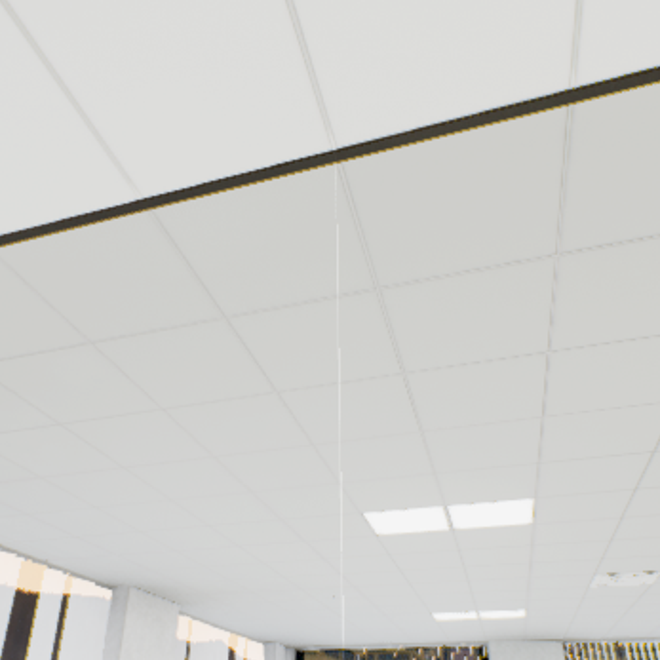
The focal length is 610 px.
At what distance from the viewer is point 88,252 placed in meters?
1.73

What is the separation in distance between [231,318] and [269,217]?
0.45 metres

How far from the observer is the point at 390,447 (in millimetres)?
2792

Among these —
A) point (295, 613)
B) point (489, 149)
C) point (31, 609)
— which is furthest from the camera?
point (295, 613)

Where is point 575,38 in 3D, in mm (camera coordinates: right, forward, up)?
(461, 1296, 535)

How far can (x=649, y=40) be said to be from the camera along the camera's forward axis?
1.30 m

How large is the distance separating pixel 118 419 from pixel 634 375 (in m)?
2.04

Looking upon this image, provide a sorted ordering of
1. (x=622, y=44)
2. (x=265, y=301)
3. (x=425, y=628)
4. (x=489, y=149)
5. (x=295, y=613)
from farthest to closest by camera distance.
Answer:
1. (x=425, y=628)
2. (x=295, y=613)
3. (x=265, y=301)
4. (x=489, y=149)
5. (x=622, y=44)

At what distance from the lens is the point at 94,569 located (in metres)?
4.72

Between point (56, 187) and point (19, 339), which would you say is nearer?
point (56, 187)

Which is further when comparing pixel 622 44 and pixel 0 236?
pixel 0 236

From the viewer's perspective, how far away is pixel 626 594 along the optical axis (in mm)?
5440

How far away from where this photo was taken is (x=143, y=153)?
4.84 feet

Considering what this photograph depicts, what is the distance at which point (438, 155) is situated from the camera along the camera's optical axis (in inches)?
59.0

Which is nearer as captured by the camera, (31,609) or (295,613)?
(31,609)

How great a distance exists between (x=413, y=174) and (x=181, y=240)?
24.9 inches

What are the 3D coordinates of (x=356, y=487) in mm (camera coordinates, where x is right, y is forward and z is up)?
(141, 3206, -867)

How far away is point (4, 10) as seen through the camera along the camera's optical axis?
122 centimetres

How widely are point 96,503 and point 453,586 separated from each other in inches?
131

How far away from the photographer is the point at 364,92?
54.0 inches

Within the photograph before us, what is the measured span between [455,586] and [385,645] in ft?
13.0

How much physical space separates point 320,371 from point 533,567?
3.37m

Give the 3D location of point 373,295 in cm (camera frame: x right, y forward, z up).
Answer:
(13, 190, 9)
